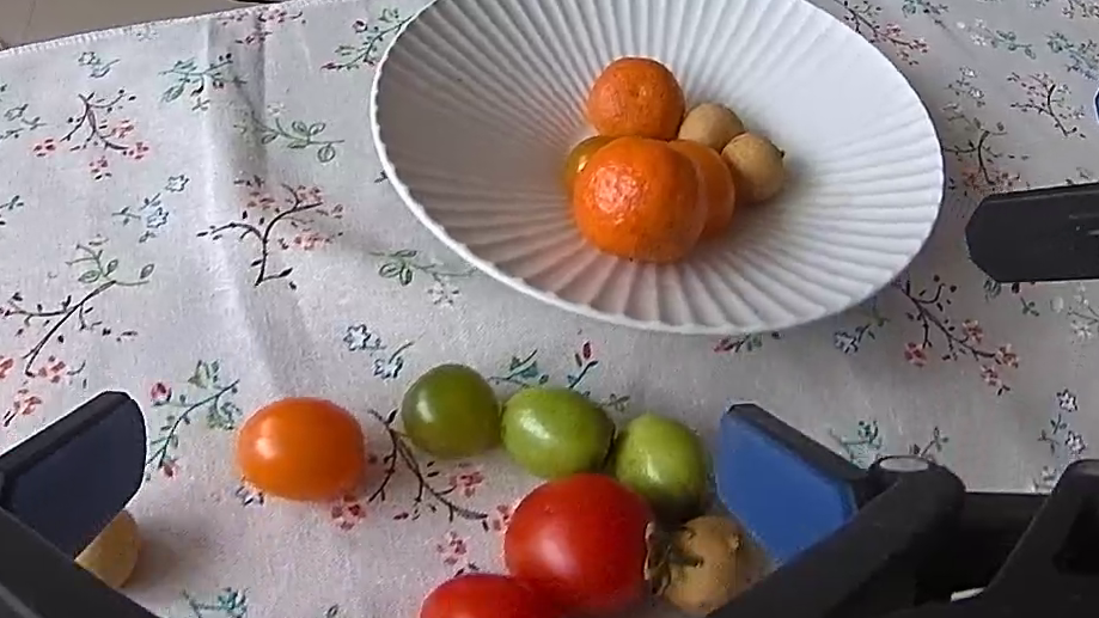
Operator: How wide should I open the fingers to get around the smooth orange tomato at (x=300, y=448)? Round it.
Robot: 4 cm
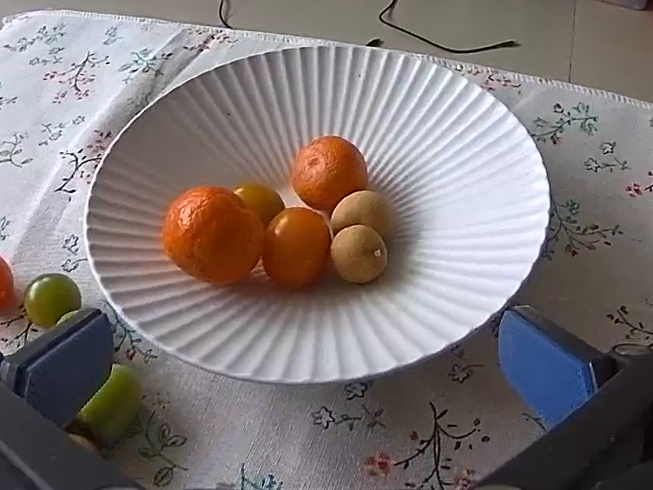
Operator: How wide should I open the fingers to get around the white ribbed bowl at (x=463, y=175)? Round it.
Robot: 21 cm
